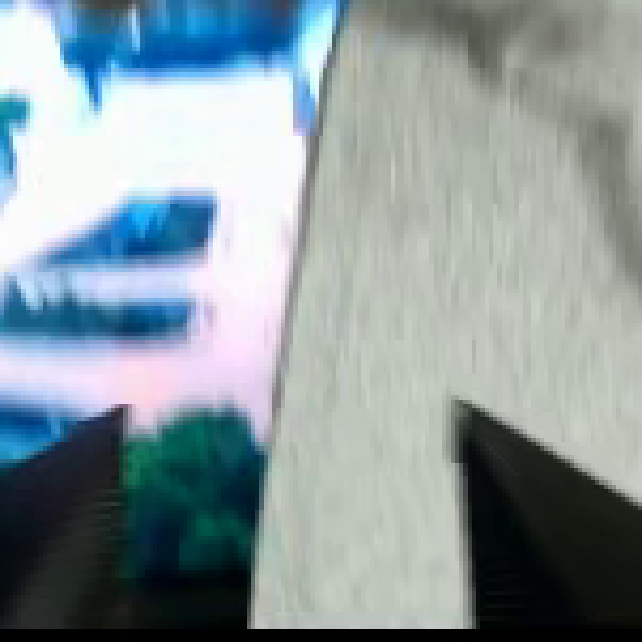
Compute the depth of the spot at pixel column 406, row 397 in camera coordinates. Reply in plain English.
Depth: 33.5 centimeters.
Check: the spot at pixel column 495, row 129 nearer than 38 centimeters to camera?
yep
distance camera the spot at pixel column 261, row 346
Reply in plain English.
It's about 31.7 centimeters away.
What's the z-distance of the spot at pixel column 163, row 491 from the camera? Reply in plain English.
The depth is 33.0 centimeters.
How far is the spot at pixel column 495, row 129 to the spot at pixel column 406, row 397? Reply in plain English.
Approximately 9.1 centimeters.
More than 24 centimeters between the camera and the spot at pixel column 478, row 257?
yep
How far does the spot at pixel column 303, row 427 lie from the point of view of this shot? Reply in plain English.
The depth is 33.2 centimeters.
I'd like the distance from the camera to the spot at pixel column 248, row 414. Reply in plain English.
The depth is 32.6 centimeters.
